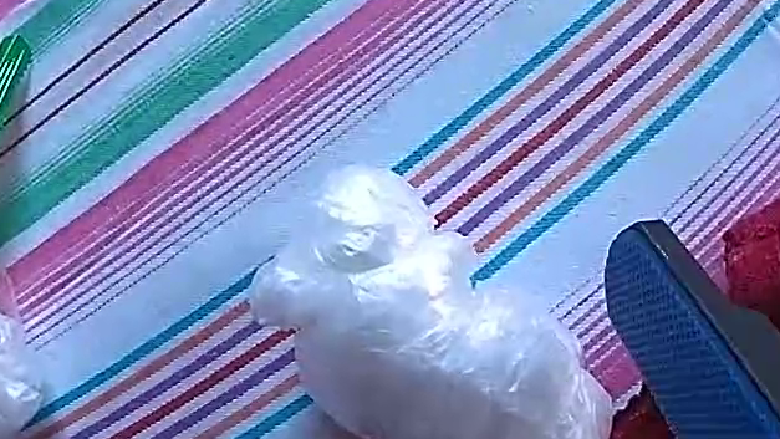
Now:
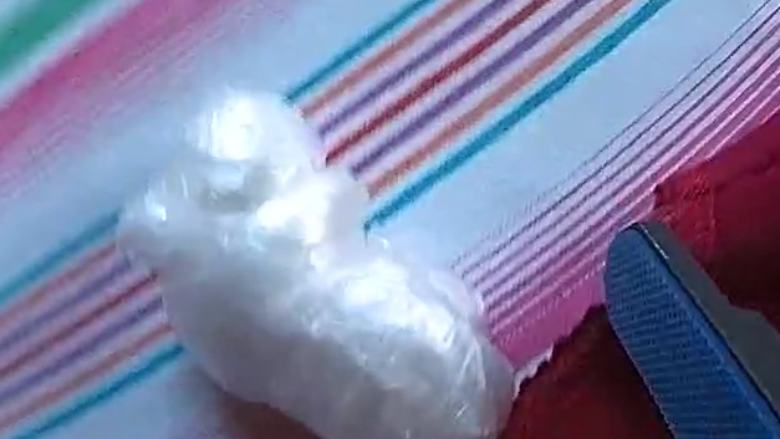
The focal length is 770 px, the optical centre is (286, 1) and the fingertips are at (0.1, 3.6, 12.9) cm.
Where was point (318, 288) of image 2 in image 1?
[445, 330]
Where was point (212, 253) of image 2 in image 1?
[346, 306]
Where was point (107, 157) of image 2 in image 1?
[222, 236]
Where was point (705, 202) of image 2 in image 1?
[767, 243]
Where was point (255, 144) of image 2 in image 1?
[380, 210]
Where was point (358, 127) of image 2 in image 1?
[459, 195]
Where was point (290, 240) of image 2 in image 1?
[417, 291]
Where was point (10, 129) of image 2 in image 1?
[124, 214]
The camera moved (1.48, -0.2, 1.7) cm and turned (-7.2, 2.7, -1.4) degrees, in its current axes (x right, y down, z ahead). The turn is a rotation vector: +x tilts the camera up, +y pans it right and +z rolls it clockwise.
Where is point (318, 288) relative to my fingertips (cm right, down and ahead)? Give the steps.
In image 1: (445, 330)
Lens distortion: too large to triangulate
Depth by eye ≈ 10.9 cm
Right of the camera ≈ 0.5 cm
Down from the camera ≈ 4.3 cm
Offset = (right, down, depth) − fingertips = (0.5, 4.3, 10.9) − (0.1, 3.6, 12.9) = (0.4, 0.7, -2.0) cm
Between the fingers? yes
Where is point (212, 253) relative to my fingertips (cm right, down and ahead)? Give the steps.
In image 1: (346, 306)
Lens distortion: too large to triangulate
Depth by eye ≈ 11.5 cm
Right of the camera ≈ -1.2 cm
Down from the camera ≈ 3.9 cm
Offset = (right, down, depth) − fingertips = (-1.2, 3.9, 11.5) − (0.1, 3.6, 12.9) = (-1.3, 0.3, -1.4) cm
Between the fingers? yes
